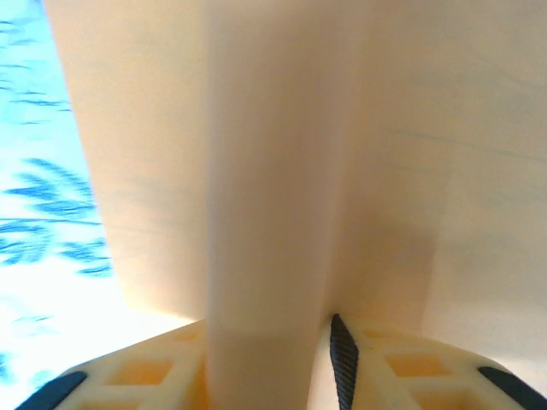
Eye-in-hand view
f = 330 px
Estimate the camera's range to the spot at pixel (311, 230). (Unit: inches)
~3.4 inches

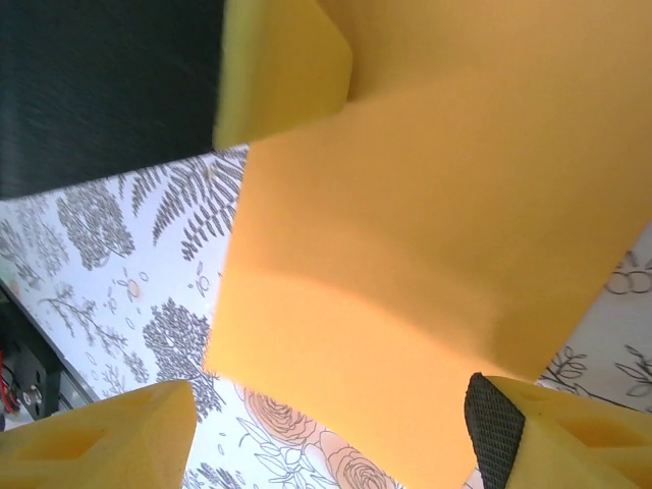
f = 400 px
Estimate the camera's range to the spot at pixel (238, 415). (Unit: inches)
~6.9 inches

